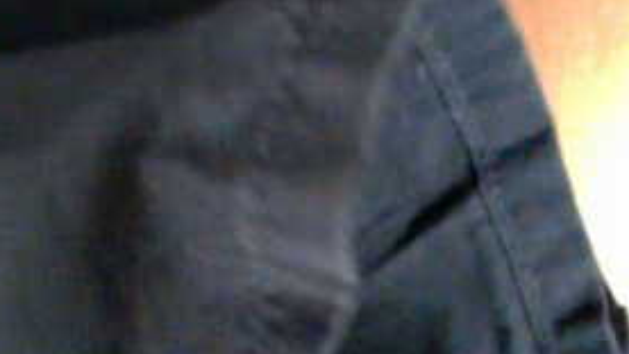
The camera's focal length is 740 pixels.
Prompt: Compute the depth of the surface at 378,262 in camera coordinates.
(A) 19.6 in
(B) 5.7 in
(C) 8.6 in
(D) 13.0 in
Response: B

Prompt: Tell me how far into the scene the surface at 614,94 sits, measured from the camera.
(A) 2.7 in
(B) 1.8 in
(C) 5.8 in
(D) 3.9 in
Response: C

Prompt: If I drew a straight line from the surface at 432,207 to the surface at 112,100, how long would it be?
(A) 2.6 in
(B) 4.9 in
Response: A

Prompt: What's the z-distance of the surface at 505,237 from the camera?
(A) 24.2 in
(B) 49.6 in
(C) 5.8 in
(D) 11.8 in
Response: C

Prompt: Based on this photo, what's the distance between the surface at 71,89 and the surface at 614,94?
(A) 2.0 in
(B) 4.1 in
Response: B

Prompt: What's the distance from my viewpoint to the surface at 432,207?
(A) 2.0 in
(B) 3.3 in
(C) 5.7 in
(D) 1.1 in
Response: C

